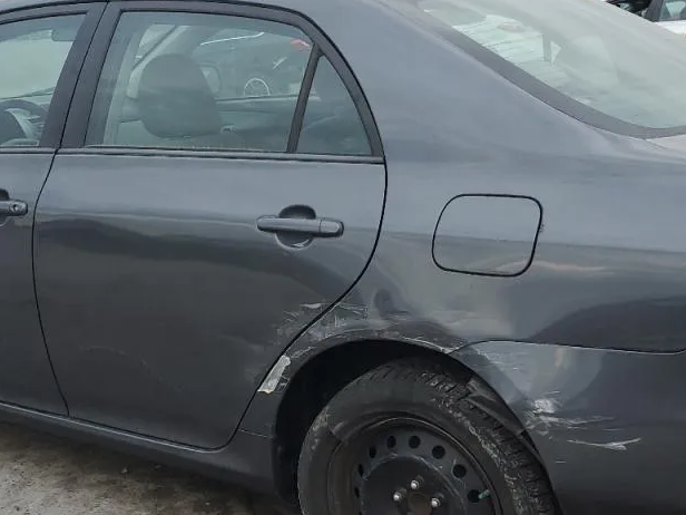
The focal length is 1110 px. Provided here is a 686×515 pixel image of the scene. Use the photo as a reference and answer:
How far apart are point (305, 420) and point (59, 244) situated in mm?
885

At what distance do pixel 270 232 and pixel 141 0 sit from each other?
3.08ft

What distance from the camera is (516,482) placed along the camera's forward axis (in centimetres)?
252

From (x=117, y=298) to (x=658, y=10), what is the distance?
1205 centimetres

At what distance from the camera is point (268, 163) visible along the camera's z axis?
288 centimetres

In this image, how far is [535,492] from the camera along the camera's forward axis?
2523 mm

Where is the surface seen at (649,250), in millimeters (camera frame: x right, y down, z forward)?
(626, -13, 2288)

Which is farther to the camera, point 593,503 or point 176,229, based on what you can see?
point 176,229

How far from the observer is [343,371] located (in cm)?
287

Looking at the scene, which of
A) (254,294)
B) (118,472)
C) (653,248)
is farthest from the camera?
(118,472)

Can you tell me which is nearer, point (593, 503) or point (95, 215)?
point (593, 503)

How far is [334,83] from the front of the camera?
2.85 m

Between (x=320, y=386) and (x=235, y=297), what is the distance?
329 mm

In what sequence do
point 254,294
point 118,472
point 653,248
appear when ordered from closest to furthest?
point 653,248
point 254,294
point 118,472

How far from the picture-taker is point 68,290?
3.18 m

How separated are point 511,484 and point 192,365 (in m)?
0.96

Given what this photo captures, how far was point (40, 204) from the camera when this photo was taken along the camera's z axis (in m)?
3.24

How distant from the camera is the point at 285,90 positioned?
2.94m

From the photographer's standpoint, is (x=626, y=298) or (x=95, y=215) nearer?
(x=626, y=298)

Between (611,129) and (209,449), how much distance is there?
1.39m

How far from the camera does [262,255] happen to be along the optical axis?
2.80 metres

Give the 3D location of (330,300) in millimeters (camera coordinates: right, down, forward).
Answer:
(-32, 105, 2696)

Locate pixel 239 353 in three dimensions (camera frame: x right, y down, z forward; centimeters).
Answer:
(-27, 25, 290)
